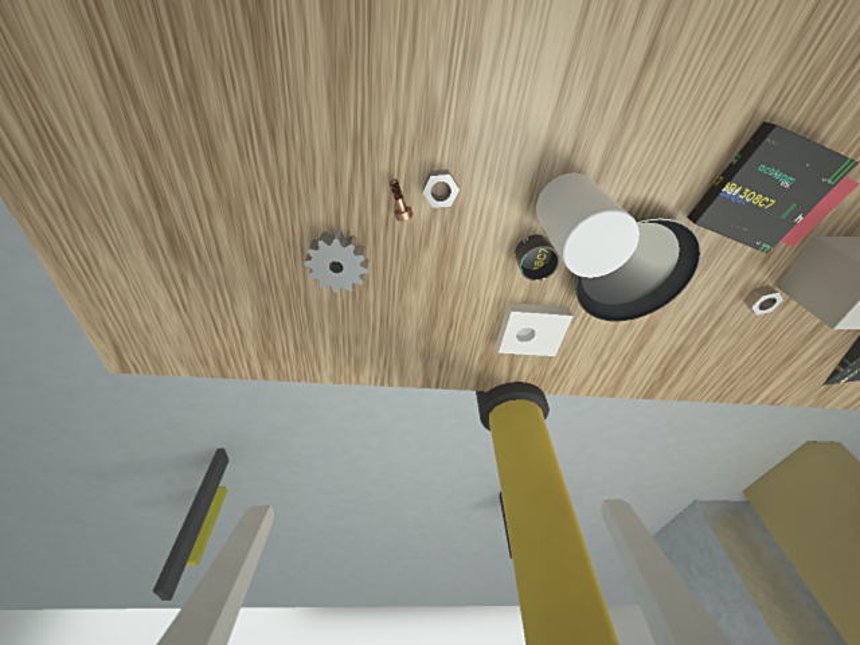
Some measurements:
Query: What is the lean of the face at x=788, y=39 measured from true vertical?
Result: About 90 deg.
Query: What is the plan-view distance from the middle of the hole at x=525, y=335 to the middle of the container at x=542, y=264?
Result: About 9cm.
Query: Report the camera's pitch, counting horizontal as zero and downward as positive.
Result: About 51 deg.
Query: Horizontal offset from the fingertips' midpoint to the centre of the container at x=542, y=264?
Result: About 13cm.
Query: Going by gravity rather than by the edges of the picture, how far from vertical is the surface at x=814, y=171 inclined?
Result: About 81 deg.
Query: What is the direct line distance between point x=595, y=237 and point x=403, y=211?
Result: About 15cm.
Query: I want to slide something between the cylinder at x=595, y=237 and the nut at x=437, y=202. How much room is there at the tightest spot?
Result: About 7cm.
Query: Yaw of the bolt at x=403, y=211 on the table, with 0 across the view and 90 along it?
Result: About 75 deg.
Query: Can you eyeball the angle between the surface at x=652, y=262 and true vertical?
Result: About 90 deg.
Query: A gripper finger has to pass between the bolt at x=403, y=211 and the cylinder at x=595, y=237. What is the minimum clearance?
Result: About 11cm.
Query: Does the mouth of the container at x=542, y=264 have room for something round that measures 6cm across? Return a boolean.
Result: False
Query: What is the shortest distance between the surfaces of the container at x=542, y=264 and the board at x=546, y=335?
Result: About 4cm.
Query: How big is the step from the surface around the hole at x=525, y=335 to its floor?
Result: About 1cm.
